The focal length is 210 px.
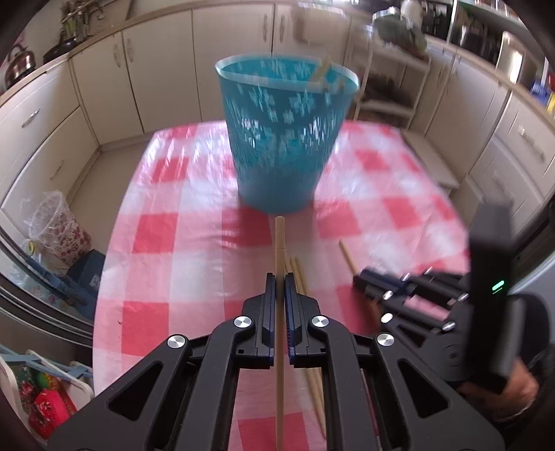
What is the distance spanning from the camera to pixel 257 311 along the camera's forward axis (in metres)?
0.088

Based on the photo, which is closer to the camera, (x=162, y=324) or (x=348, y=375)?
(x=348, y=375)

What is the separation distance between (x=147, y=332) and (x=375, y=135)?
0.497 m

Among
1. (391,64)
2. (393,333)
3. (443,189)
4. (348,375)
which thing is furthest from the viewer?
(391,64)

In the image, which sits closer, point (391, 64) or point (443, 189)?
point (443, 189)

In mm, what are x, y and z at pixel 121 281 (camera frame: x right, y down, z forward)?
(-169, 61, 182)

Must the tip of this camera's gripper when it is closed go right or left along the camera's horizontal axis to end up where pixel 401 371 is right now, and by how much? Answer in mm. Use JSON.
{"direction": "right", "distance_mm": 45}

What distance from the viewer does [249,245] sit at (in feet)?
0.749

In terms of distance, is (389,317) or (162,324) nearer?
(389,317)

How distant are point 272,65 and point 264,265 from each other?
22.8cm

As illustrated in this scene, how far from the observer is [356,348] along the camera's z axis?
6.9 centimetres

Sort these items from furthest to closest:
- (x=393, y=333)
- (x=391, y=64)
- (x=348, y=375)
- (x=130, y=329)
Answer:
(x=391, y=64) > (x=130, y=329) > (x=393, y=333) > (x=348, y=375)

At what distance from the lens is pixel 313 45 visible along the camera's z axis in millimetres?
748

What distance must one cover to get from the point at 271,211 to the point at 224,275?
9.3 cm

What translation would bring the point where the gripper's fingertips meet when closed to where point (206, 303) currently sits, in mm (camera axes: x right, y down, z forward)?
(-65, 39, 55)

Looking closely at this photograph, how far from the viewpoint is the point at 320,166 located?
0.683 feet

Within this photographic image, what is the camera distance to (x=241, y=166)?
0.695 feet

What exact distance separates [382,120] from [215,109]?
881 mm

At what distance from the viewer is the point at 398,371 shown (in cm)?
4.8

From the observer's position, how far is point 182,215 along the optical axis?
244 mm

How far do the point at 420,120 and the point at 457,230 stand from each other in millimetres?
917

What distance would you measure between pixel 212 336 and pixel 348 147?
0.371 meters

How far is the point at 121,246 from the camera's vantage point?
20.6 centimetres

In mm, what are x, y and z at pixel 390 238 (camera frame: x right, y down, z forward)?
(145, 16, 244)

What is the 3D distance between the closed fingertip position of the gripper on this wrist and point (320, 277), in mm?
94

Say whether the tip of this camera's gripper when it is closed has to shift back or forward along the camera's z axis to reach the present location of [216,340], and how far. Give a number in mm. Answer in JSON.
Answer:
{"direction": "back", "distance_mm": 63}

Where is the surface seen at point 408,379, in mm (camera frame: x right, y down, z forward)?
(46, 54, 49)
